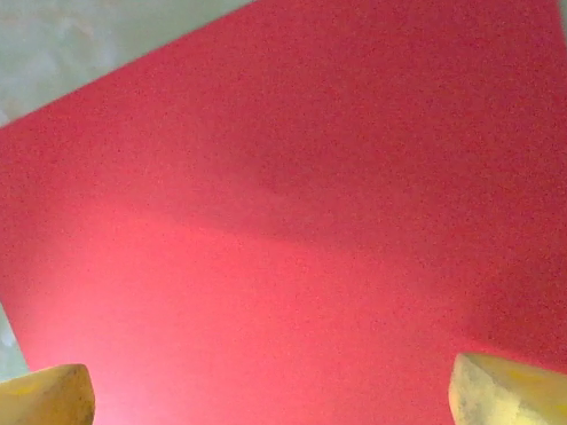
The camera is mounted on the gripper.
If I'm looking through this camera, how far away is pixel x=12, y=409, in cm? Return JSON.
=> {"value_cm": 7.0}
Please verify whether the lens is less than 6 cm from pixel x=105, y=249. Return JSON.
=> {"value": false}
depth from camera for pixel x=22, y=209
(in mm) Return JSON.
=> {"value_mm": 153}
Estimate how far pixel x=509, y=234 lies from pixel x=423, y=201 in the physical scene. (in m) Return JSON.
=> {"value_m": 0.019}
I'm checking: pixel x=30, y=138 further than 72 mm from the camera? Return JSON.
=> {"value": true}
